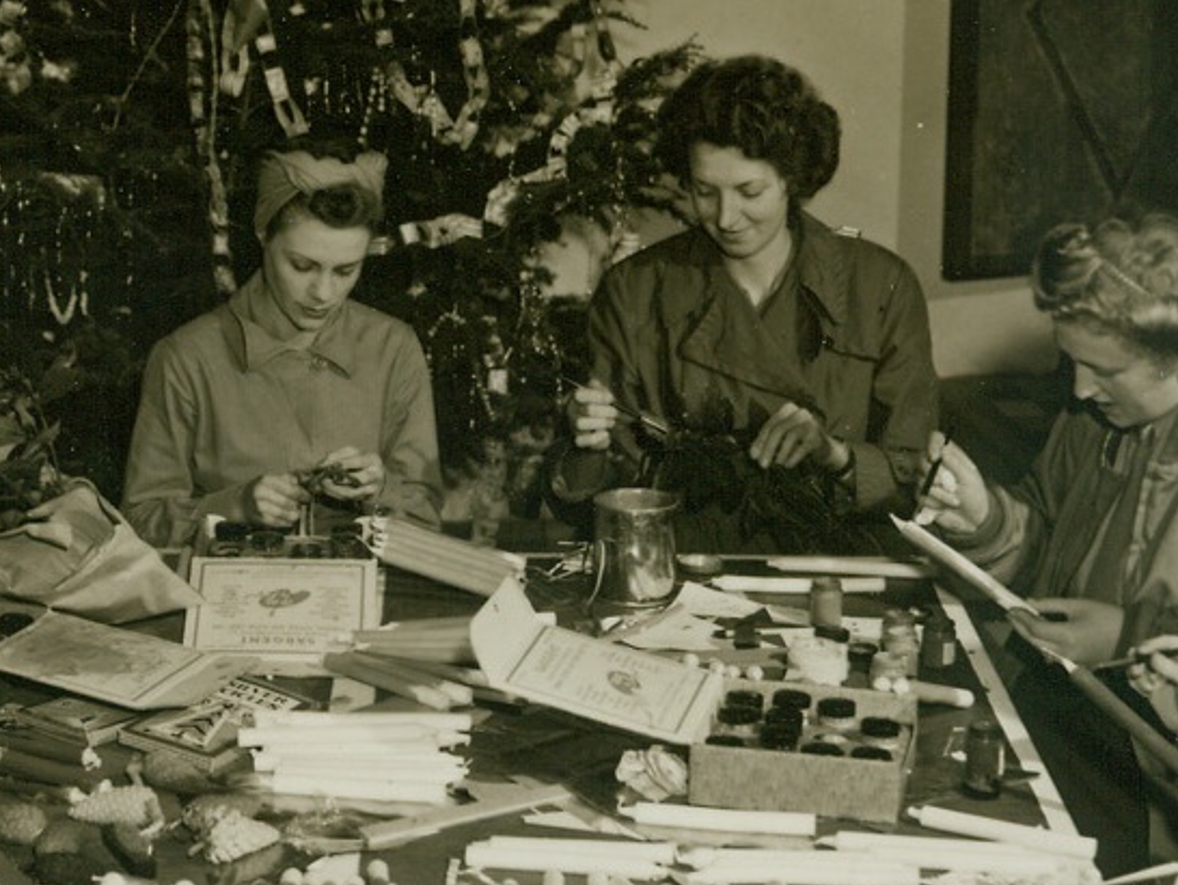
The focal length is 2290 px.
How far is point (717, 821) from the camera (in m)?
2.768
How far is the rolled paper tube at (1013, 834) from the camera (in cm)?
272.1
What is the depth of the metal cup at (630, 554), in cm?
349.2
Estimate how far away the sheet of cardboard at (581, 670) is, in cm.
299.4
